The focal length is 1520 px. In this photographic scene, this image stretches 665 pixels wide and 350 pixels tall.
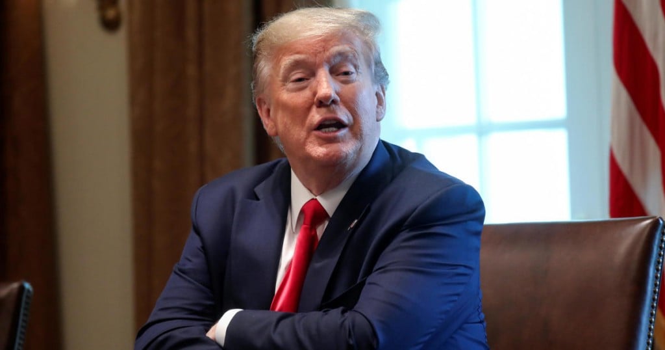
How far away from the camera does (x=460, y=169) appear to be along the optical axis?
20.9 feet

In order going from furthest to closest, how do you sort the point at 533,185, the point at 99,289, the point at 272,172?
the point at 99,289 > the point at 533,185 > the point at 272,172

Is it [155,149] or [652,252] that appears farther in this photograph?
[155,149]

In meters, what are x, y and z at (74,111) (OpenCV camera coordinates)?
(-1.41, -0.35, 8.29)

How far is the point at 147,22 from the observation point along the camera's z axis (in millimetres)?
7113

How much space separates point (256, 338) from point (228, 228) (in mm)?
817

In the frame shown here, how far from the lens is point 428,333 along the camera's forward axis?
3266mm

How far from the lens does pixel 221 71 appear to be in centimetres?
669

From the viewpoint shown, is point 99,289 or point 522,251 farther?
point 99,289

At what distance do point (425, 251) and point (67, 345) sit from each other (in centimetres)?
526

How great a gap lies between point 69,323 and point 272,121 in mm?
4412

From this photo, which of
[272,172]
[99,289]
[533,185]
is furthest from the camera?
[99,289]

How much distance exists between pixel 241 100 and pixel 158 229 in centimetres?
80

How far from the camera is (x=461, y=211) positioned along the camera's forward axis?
138 inches

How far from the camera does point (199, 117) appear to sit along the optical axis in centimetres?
686

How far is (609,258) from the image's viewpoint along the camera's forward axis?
3467 millimetres

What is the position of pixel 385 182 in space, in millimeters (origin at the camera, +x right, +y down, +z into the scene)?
(133, 19, 3818)

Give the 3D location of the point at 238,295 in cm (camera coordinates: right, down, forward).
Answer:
(-24, 30, 382)

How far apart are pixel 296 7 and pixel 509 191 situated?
1160mm

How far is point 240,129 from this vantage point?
6.61m

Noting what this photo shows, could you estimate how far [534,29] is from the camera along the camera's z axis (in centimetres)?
612

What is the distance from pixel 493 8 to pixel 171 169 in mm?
1722
